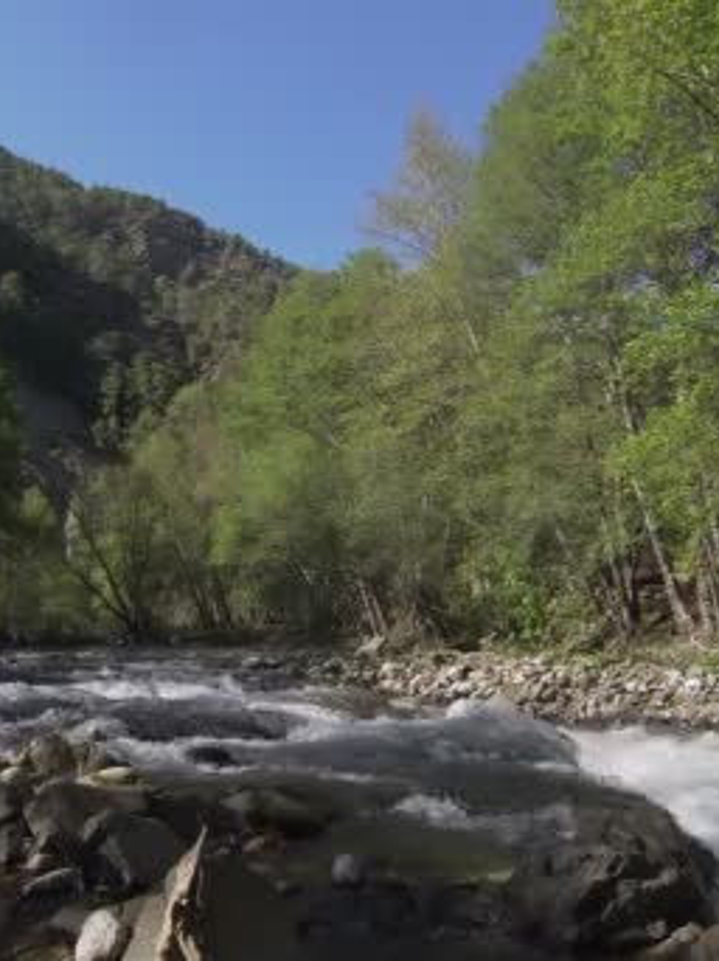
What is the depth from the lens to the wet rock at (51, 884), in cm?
534.8
